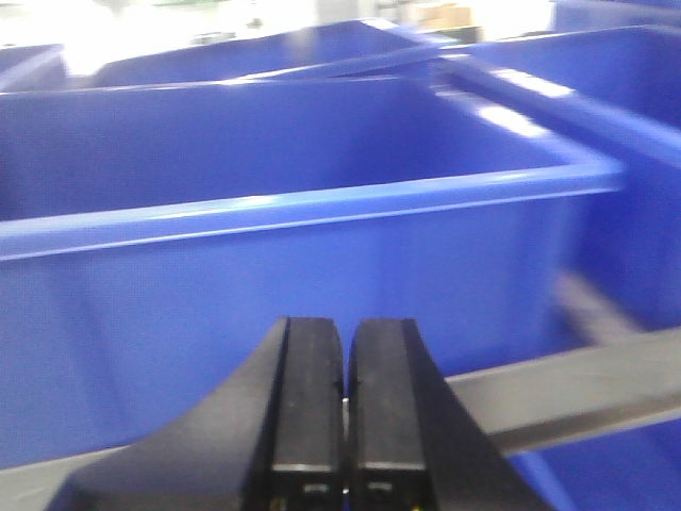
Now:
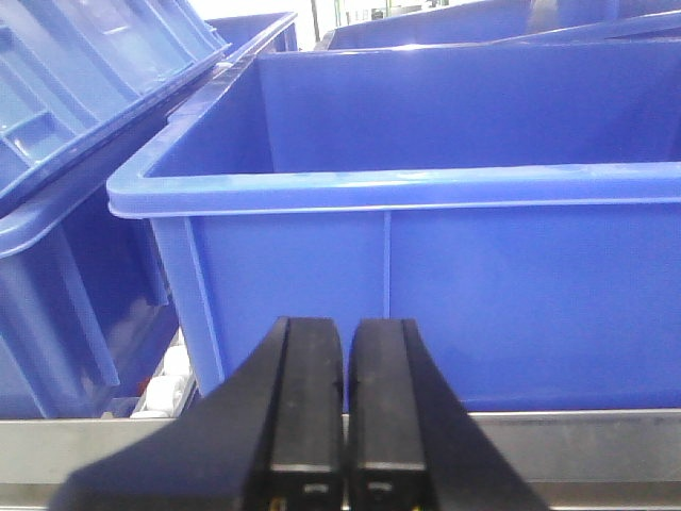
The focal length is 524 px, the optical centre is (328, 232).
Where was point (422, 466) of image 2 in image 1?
on the gripper
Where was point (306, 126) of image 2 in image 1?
[62, 167]
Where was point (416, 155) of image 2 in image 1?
[186, 190]
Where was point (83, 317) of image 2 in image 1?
out of view
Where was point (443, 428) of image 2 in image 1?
on the gripper
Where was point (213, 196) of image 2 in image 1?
out of view
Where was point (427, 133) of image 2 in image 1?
[193, 167]
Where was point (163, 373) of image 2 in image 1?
out of view
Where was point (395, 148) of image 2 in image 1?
[162, 184]
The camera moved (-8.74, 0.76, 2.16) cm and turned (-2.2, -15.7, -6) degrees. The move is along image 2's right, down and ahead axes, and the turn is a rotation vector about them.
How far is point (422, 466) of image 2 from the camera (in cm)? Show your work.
Same point in image 1: it moves with the camera, so can't triangulate
Estimated depth ≈ 7.1 cm
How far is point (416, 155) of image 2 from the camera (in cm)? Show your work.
Same point in image 1: (186, 190)
Lens distortion: small
Corrected for the turn = (186, 190) rotated by (2.2, 15.7, 6) degrees = (338, 165)
Disparity in x = 338 - 416 = -78 px
Pixels from centre = 338 - 328 = 10 px
Depth = (focal length * move right - pixels from centre * move ahead) / disparity = (524 * (-8.74) - 10 * 2.16) / (-78) = (-4579.76 - 21.6) / (-78) = -4601.36 / (-78) = 59.0 cm
